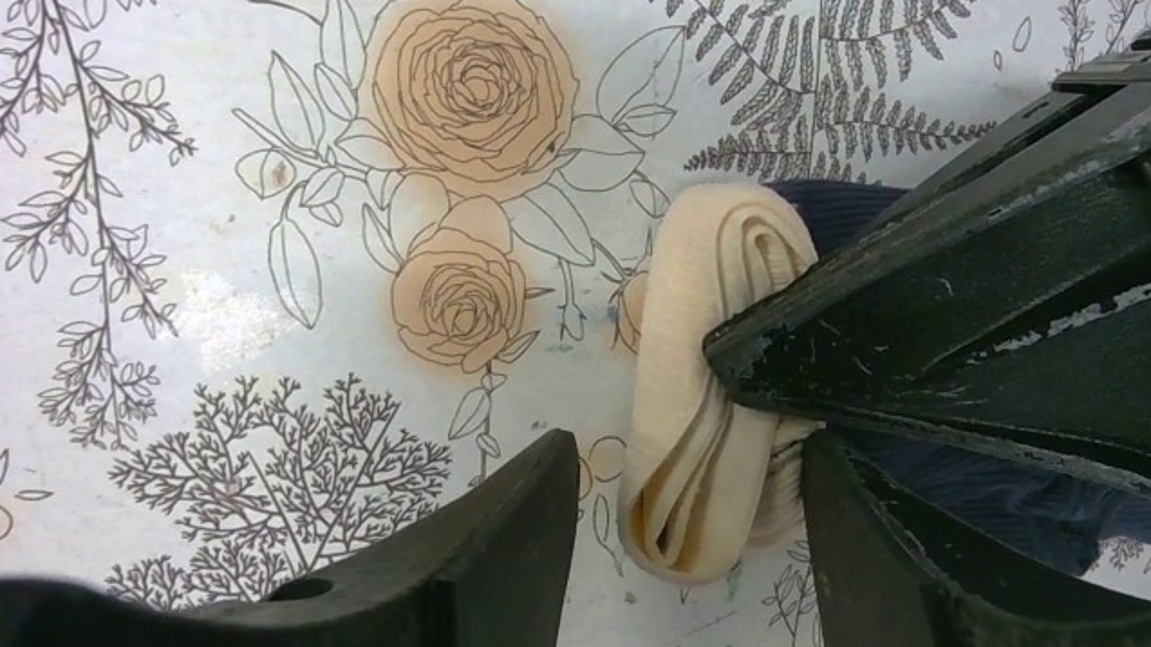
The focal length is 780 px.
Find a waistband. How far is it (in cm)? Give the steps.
Location: (674, 344)
Endpoints: (702, 583), (748, 183)
Apparent size = sqrt((748 - 702)**2 + (583 - 183)**2) = 403 px
Actual size ~ 7.5 cm
Depth = focal length * actual size / apparent size = 780 * 7.5 / 403 = 14.5 cm
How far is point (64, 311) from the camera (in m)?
0.137
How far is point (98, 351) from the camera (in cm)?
13.9
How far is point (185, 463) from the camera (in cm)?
14.5
